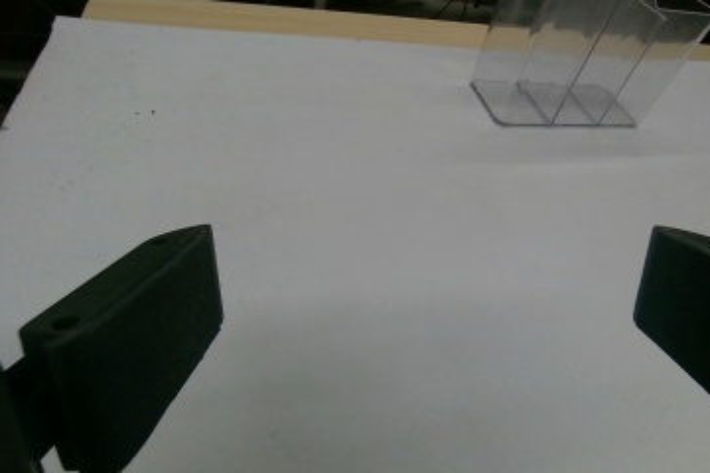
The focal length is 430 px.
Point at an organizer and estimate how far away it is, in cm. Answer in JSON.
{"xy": [582, 60], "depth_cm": 28.7}
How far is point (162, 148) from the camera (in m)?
0.222
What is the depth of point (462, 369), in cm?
17.5
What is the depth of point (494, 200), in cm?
24.5
